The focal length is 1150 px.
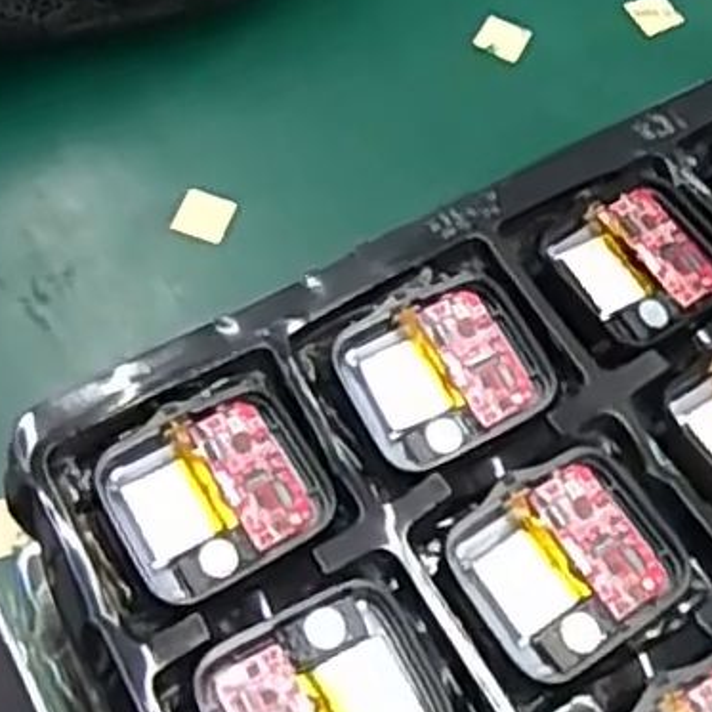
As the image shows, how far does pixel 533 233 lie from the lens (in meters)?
0.271

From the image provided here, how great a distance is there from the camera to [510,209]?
10.70 inches

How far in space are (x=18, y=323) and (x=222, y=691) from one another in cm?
14.7

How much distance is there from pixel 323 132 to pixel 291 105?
0.045 feet

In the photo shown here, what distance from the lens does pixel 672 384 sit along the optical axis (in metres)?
0.255

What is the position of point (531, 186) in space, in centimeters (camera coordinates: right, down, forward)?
(4.2, -4.1, 27.5)

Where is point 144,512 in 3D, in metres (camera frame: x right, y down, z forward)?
(-0.043, 0.031, 0.236)

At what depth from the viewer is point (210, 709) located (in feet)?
0.727

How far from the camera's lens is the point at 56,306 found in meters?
0.330

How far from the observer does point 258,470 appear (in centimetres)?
24.2

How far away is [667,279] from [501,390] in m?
0.052

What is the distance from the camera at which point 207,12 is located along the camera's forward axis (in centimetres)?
36.5

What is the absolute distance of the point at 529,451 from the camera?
0.247m

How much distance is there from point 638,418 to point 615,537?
0.089 feet

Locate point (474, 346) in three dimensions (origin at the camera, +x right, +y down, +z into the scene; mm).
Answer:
(26, -3, 256)

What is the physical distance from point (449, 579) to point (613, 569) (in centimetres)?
3.3

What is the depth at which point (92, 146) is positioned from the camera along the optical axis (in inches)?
13.94

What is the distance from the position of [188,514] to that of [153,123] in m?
0.161
